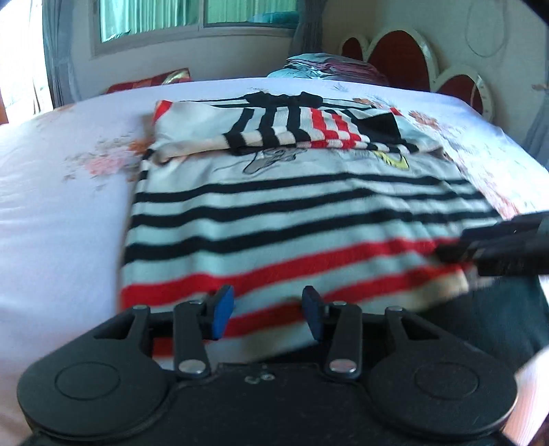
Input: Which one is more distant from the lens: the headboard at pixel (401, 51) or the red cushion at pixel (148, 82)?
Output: The red cushion.
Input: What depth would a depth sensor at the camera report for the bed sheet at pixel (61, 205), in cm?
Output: 20.9 cm.
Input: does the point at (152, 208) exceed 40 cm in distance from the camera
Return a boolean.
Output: False
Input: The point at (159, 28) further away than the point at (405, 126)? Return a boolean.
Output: True
